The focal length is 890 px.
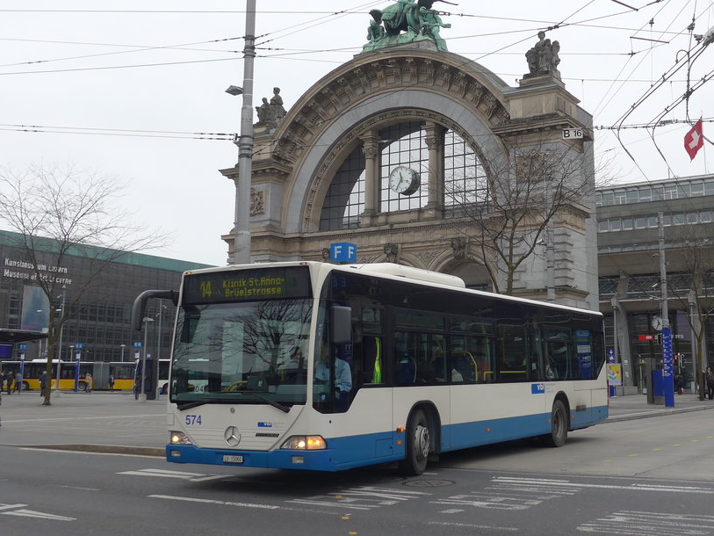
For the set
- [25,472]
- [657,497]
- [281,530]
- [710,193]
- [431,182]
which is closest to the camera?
[281,530]

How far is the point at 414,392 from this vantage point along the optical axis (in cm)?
1343

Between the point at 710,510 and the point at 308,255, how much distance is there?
37.3 m

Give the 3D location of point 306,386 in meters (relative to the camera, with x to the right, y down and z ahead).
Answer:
(-0.64, 1.50, 11.46)

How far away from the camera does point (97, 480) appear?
1349 cm

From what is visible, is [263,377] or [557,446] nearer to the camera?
[263,377]

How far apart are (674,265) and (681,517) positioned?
187 ft

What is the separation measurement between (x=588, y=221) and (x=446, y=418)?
27851mm

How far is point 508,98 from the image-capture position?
39.4 m

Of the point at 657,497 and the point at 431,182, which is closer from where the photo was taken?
the point at 657,497

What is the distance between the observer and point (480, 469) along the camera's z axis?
1456 cm

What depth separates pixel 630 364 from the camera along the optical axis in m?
64.4

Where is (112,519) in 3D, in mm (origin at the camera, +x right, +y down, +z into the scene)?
(-2612, 2694, 9885)

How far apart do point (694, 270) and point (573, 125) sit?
42.8 feet

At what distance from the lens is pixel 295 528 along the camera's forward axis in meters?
9.32

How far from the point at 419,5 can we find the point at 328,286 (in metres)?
34.9

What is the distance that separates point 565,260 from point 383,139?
12.3 m

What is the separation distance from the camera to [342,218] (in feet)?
154

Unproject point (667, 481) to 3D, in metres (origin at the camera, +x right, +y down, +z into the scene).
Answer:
(4.35, 3.00, 12.38)

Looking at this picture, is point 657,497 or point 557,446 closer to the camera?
point 657,497

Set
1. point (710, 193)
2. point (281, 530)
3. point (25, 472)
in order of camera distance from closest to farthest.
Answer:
point (281, 530)
point (25, 472)
point (710, 193)

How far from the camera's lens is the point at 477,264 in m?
42.2

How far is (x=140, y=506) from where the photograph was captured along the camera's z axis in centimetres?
1084
